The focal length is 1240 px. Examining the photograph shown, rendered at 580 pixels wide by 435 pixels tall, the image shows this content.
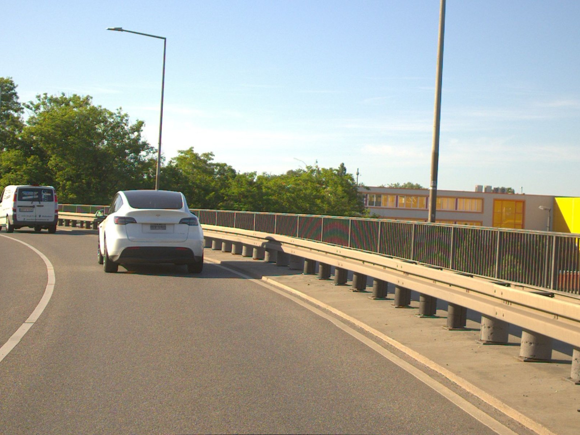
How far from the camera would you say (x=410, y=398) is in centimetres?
943

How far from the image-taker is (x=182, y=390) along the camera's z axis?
387 inches

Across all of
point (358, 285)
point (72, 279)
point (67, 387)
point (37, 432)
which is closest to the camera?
point (37, 432)

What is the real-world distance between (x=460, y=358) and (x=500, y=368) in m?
0.74

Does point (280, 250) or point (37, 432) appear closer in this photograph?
point (37, 432)

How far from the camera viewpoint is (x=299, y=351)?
492 inches

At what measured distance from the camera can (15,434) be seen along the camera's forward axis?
26.0 ft

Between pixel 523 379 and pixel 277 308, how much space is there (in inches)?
279

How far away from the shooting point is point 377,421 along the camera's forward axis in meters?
8.63

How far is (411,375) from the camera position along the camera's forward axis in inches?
424

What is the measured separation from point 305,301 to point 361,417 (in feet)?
30.4

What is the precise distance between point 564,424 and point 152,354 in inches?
194

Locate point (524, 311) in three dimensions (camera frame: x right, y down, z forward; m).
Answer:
(2.02, 0.81, 10.75)

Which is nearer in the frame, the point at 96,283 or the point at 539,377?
the point at 539,377

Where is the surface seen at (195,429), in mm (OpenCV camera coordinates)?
(-626, 1393, 8237)

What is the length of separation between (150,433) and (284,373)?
296cm

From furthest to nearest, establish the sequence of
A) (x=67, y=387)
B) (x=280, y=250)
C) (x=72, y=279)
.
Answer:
(x=280, y=250) > (x=72, y=279) > (x=67, y=387)

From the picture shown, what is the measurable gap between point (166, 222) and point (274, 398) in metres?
13.9

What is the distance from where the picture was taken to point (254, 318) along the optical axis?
1549 centimetres

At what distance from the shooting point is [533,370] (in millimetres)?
10566

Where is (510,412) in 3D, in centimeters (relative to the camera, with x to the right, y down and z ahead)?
(156, 137, 884)

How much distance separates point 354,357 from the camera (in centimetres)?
1197

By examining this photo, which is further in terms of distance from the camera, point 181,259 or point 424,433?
point 181,259
